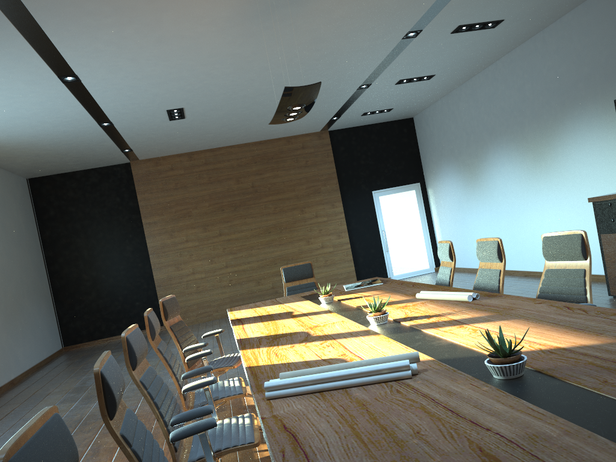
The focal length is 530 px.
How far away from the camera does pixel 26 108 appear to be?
6823mm

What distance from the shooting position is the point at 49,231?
441 inches

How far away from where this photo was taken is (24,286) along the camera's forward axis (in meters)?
9.75

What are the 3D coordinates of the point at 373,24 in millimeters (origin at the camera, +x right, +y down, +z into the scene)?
(767, -2709, 6259)

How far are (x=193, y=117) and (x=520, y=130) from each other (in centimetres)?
537

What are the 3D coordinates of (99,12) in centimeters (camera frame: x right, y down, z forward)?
(-184, -215, 470)

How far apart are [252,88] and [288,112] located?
3.42 meters

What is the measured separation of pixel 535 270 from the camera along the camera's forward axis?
9063 mm

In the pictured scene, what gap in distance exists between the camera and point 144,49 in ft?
18.6

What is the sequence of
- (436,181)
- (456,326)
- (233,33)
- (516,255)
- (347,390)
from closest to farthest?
(347,390), (456,326), (233,33), (516,255), (436,181)

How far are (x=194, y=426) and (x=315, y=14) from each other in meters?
4.67

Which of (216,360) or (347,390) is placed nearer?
(347,390)

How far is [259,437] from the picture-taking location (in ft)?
9.39

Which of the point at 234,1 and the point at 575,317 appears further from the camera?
the point at 234,1

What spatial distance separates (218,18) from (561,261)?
3.91 metres

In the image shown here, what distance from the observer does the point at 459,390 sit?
187cm

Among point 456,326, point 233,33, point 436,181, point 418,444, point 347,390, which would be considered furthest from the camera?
point 436,181

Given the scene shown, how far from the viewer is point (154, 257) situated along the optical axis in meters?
11.5

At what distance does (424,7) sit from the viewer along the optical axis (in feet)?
19.8

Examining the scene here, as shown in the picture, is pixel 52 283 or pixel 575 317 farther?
pixel 52 283

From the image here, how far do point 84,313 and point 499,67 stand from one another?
940 centimetres

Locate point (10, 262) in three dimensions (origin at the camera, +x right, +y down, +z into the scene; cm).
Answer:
(-520, 12, 931)

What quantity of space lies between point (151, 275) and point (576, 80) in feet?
28.7
